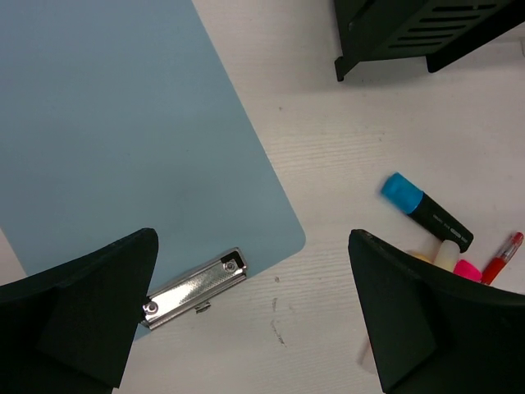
Prompt: If the image were mistakenly rotated a full 360 degrees, which side of centre would the blue clipboard located at <128, 135> land on, left or right?
Response: left

Prompt: If you cut the picture in two and binned the half without the part of the blue clipboard located at <128, 135>, which half, left or right, did you bin?
Response: right

